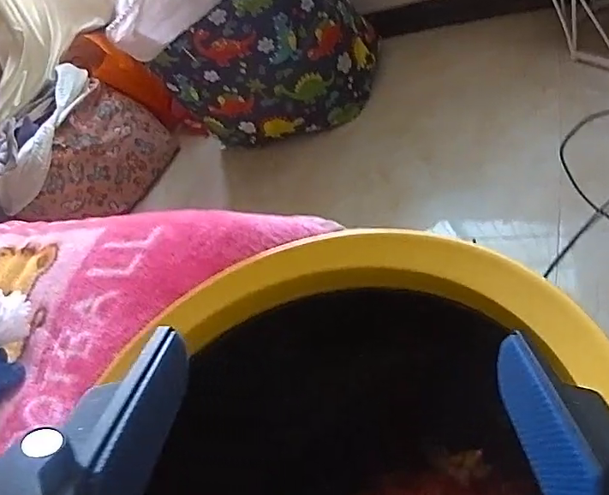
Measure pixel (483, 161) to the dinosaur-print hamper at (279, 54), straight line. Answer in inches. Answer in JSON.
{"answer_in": 20.0}
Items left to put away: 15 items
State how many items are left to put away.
15 items
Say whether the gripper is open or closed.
The gripper is open.
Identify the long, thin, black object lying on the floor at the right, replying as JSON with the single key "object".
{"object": "cable"}
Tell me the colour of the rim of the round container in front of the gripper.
The rim is yellow.
